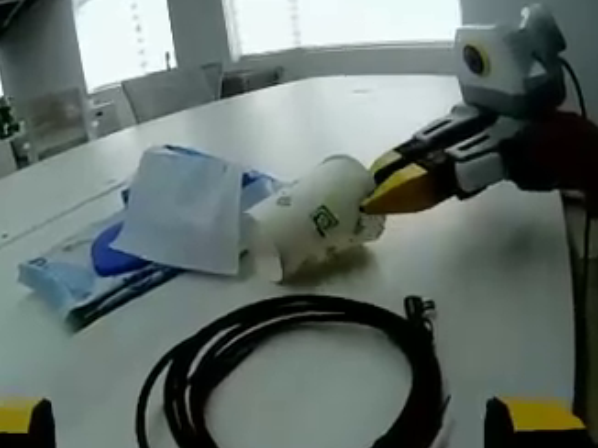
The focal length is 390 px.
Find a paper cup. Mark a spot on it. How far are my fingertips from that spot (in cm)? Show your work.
Where the fingertips would meet: pixel (273, 370), depth ≈ 12.4 cm
Paper cup: pixel (312, 217), depth ≈ 24.8 cm
Ahead = object depth - fingertip depth = 24.8 - 12.4 = 12.4 cm
Right of the fingertips ≈ 2.3 cm
Down from the fingertips ≈ -5.3 cm
Distance = sqrt(ahead^2 + right^2 + down^2) = sqrt(12.4^2 + 2.3^2 + (-5.3)^2) = 13.7 cm
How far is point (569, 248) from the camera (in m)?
0.250
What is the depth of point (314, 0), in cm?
233.4
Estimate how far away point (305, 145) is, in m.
0.604
